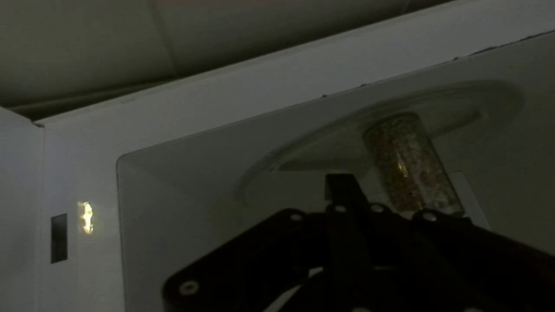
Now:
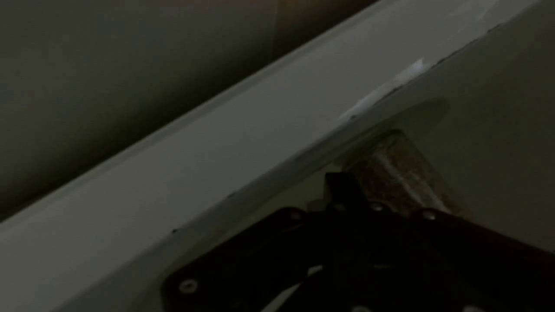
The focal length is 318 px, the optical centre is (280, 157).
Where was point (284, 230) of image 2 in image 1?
on the gripper
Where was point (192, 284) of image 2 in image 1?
on the gripper
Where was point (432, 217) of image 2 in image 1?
on the gripper
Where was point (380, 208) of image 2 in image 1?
on the gripper
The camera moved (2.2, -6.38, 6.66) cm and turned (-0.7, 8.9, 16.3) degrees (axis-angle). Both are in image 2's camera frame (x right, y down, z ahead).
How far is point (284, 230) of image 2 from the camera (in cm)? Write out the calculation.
Same point in image 1: it moves with the camera, so can't triangulate
Depth ≈ 11.1 cm
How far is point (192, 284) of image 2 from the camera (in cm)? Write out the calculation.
Same point in image 1: it moves with the camera, so can't triangulate
Depth ≈ 8.6 cm
